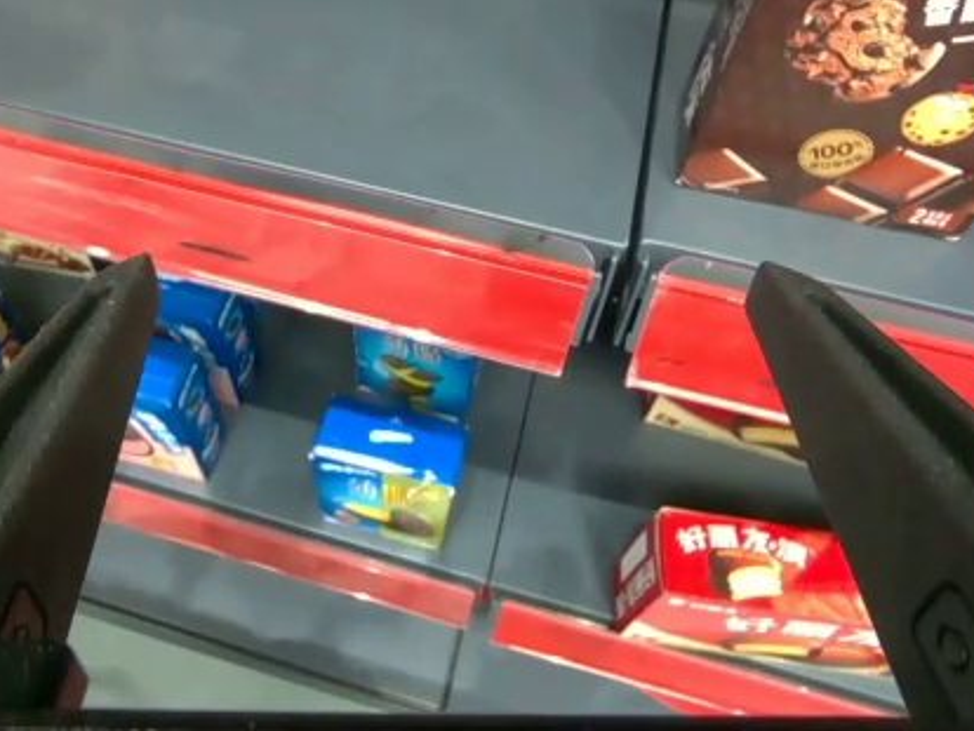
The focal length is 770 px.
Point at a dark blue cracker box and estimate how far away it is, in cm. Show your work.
Location: (389, 450)
Endpoints: (312, 451), (455, 488)
Size in the image = √((455 - 312)² + (488 - 451)²) = 148 px
Real size ≈ 9.3 cm
Distance = focal length × real size / size in the image = 770 × 9.3 / 148 = 48.4 cm
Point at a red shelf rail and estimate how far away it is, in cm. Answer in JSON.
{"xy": [363, 269], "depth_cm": 25.1}
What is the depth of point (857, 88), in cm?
19.9
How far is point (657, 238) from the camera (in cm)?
23.1
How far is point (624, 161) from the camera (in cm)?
25.1
